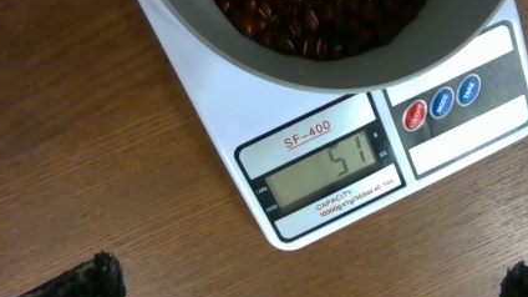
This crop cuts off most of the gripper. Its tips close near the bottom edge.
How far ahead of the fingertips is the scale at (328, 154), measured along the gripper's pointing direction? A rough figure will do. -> 98 mm.
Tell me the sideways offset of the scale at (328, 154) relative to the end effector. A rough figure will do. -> Right 4 mm.
